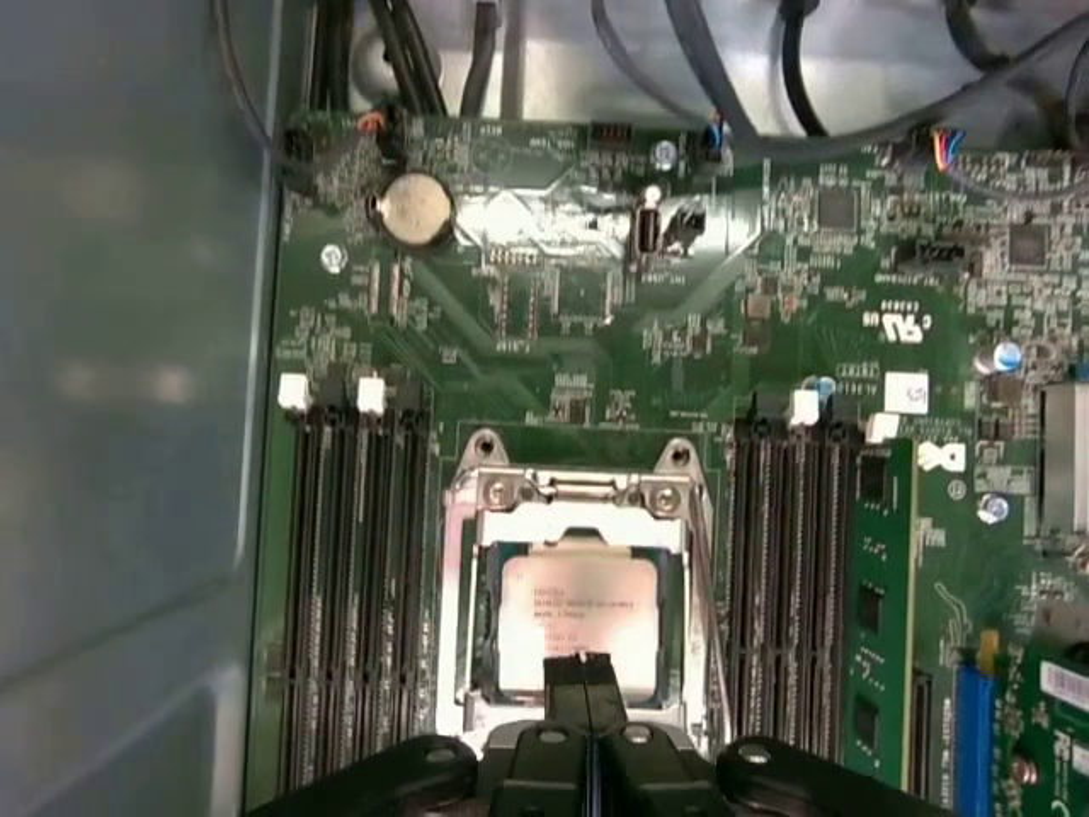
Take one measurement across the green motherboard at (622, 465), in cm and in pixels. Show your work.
Actual size ~ 22.4 cm
Edge pixels: (266, 461), (1042, 470)
Size in the image = sqrt((1042 - 266)**2 + (470 - 461)**2) = 776 px
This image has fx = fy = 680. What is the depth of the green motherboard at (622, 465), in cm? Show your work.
Depth = focal length * actual size / size in the image = 680 * 22.4 / 776 = 19.6 cm
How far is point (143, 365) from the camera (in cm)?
13.5
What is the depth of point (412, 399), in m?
0.176
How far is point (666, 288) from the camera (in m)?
0.196
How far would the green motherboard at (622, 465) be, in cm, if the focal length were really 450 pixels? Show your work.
Depth = focal length * actual size / size in the image = 450 * 22.4 / 776 = 13.0 cm
